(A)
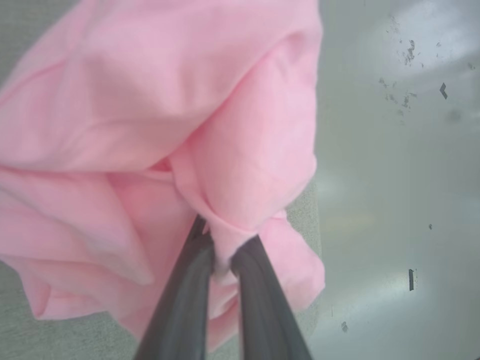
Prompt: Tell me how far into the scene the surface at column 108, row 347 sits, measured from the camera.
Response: 149 millimetres

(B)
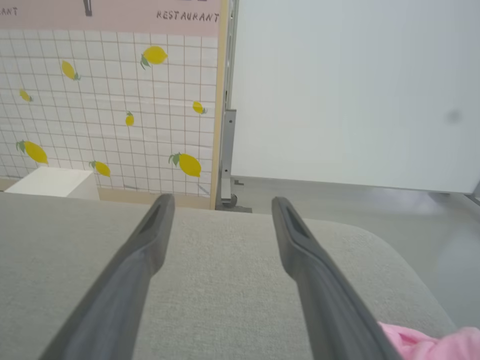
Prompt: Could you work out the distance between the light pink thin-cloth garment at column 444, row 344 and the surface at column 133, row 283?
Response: 260 millimetres

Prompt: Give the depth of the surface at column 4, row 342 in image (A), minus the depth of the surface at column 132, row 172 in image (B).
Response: -763 millimetres

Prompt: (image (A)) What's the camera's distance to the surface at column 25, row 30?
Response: 132 millimetres

